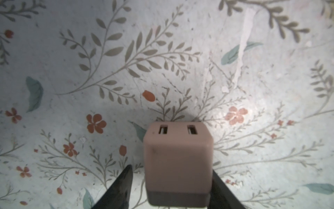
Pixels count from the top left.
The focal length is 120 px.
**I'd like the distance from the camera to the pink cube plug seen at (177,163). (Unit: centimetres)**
6.5cm

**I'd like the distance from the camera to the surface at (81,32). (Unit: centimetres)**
7.4cm

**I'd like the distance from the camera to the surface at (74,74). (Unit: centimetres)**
8.2cm

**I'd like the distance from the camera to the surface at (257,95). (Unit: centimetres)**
7.8cm

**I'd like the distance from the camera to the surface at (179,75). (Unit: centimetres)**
7.8cm

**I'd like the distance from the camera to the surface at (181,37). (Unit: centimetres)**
7.2cm

